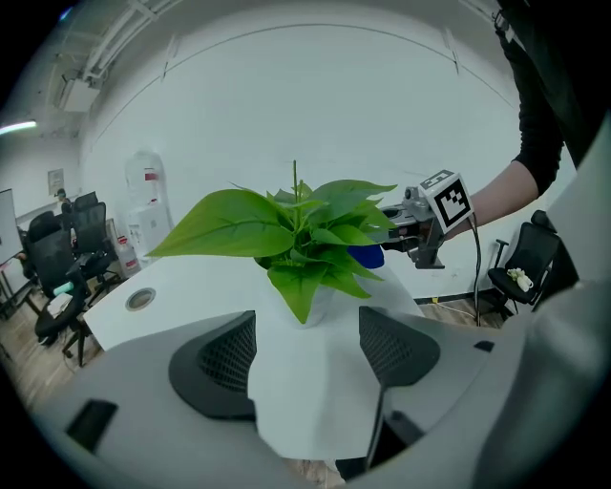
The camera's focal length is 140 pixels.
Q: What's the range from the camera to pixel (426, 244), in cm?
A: Estimated at 20cm.
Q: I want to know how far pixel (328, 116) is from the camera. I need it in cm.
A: It's 68cm away.
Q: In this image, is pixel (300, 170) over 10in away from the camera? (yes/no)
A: yes
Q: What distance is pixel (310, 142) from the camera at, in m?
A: I'd estimate 0.75m.
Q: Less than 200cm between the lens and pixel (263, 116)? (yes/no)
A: yes
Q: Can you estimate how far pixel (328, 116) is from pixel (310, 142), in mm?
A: It's about 191mm.
